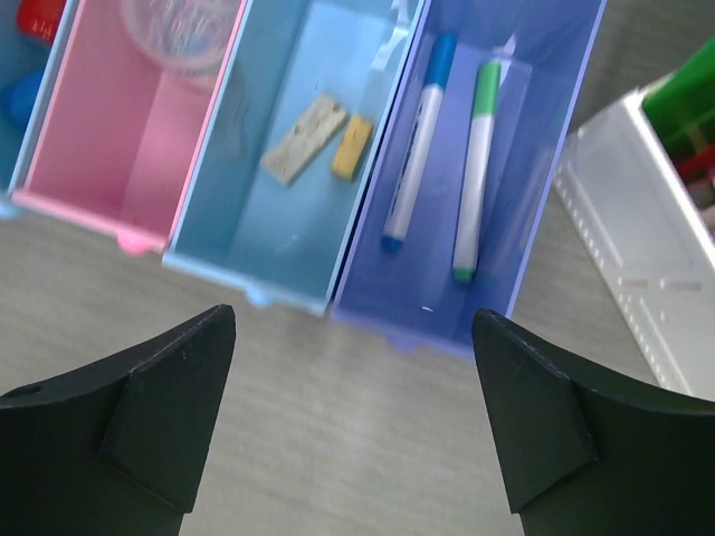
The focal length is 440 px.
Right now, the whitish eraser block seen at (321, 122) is 13.9 cm from the gripper tips.
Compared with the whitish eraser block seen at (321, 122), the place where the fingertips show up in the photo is lower.
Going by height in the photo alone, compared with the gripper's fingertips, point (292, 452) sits lower.
